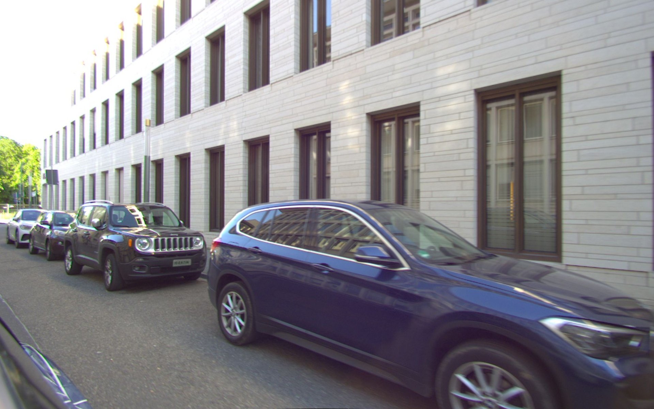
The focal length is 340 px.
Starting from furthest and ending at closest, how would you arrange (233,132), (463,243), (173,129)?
(173,129), (233,132), (463,243)

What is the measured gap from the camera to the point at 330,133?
9.12m

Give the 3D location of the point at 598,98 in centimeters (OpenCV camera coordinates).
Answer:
(412, -152, 507)

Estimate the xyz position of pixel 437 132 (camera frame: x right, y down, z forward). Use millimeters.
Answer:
(2284, -1357, 6688)

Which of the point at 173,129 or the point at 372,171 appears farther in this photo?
the point at 173,129

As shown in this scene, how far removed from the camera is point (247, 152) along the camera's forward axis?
11083 mm

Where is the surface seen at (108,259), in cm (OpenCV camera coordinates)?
(-398, 101, 633)

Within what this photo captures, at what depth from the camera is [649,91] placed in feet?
15.4

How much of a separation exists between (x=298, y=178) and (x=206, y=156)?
4913mm

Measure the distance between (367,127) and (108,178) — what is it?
1770cm

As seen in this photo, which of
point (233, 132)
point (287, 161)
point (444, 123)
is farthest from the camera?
point (233, 132)

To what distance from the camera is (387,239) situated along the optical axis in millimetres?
4280

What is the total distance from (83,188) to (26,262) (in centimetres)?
1620

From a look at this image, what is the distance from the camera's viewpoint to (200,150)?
12755 millimetres

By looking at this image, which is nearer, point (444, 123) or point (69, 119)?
point (444, 123)

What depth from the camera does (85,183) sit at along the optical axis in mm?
22579

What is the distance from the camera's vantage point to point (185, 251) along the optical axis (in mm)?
6585

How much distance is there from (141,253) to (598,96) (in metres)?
7.79

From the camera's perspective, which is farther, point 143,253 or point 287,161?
point 287,161

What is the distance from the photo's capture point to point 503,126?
6.50 m

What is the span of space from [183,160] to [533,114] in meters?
12.7

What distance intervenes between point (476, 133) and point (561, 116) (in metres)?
1.30

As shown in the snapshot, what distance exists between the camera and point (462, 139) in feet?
20.9
